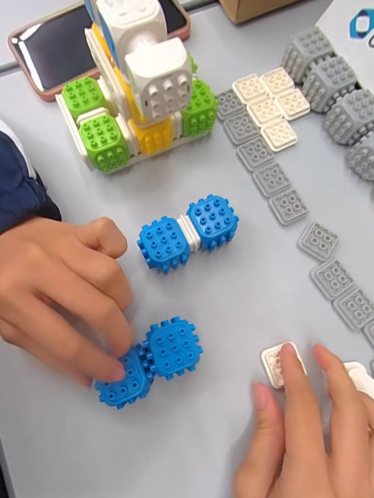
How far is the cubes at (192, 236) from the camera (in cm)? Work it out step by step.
Endpoints: (142, 255), (233, 210)
Real size ≈ 8.0 cm
Size in the image = √((233 − 142)² + (255 − 210)²) = 102 px
Focal length ≈ 280 px
Distance = focal length × real size / size in the image = 280 × 8.0 / 102 = 22.0 cm
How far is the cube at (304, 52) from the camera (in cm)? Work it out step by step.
Endpoints: (285, 70), (324, 34)
Real size ≈ 4.9 cm
Size in the image = √((324 − 285)² + (70 − 34)²) = 53 px
Distance = focal length × real size / size in the image = 280 × 4.9 / 53 = 25.9 cm
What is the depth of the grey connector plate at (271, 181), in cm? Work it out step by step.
Endpoints: (257, 188), (285, 174)
Real size ≈ 2.8 cm
Size in the image = √((285 − 257)² + (188 − 174)²) = 31 px
Distance = focal length × real size / size in the image = 280 × 2.8 / 31 = 25.3 cm
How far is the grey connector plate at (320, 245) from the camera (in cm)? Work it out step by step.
Endpoints: (301, 233), (332, 251)
Real size ≈ 3.0 cm
Size in the image = √((332 − 301)² + (251 − 233)²) = 36 px
Distance = focal length × real size / size in the image = 280 × 3.0 / 36 = 23.3 cm
